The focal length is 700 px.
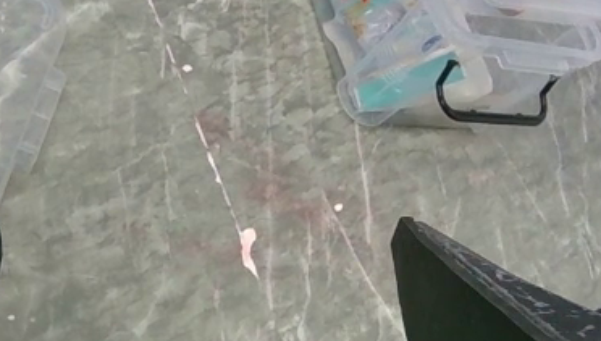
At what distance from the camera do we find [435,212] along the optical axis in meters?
0.543

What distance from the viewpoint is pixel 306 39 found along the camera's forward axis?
554 mm

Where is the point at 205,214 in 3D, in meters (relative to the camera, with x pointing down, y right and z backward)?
(0.027, -0.060, -0.435)

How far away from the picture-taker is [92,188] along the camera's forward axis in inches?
15.75

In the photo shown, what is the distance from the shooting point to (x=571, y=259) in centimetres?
60.5

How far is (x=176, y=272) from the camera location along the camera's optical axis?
1.333 feet

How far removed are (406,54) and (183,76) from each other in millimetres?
156

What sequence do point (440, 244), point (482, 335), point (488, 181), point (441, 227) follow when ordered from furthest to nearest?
1. point (488, 181)
2. point (441, 227)
3. point (440, 244)
4. point (482, 335)

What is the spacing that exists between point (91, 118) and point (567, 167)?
1.455 ft

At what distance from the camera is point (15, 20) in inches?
16.56

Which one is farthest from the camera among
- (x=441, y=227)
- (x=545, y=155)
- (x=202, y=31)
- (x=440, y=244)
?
(x=545, y=155)

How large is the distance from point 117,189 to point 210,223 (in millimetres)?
63

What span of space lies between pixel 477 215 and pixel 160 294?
0.917 ft

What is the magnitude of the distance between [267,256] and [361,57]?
18.1 cm

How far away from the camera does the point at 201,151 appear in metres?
0.453

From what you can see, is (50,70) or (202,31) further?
(202,31)

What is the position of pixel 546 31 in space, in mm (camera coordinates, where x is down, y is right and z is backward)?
(-98, 172, -509)

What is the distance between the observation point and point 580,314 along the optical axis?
0.098 m

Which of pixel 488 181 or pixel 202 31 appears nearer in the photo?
pixel 202 31

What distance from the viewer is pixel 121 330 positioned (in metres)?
0.374

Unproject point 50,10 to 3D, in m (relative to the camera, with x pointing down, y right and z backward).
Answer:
(-0.104, -0.163, -0.438)

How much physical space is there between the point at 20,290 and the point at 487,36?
324 mm

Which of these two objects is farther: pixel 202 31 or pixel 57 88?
pixel 202 31
